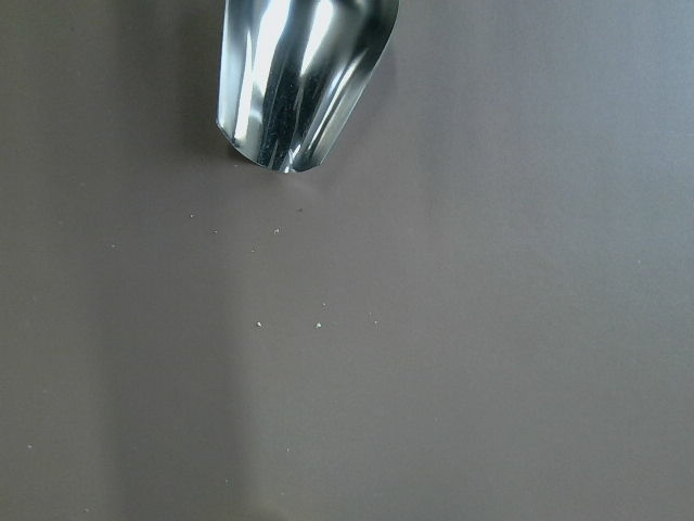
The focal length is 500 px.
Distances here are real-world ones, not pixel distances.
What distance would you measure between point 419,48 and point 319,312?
0.18 m

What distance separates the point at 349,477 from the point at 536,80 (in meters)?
0.29

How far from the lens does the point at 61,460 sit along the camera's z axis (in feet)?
1.09

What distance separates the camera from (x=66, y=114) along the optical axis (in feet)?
1.04

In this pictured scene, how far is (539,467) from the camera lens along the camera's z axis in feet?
1.14

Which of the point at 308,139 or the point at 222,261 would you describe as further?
the point at 222,261

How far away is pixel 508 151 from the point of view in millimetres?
332

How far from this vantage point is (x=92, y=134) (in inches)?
12.58

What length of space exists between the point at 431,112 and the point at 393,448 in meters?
0.23

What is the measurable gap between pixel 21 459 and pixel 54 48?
0.881ft

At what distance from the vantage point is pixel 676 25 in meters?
0.33

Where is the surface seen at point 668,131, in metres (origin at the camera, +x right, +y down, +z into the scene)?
(0.215, -0.085, 0.336)

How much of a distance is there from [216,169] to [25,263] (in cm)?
13.7

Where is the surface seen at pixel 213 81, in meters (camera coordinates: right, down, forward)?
(-0.087, -0.113, 0.321)

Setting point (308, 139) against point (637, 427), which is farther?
point (637, 427)

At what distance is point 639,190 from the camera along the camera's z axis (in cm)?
33.7

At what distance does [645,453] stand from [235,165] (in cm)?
34.4

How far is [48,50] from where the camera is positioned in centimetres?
31.5

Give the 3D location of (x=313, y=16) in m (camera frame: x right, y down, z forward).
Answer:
(-0.020, -0.143, 0.297)

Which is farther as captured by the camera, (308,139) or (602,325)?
(602,325)

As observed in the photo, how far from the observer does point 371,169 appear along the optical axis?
329 millimetres
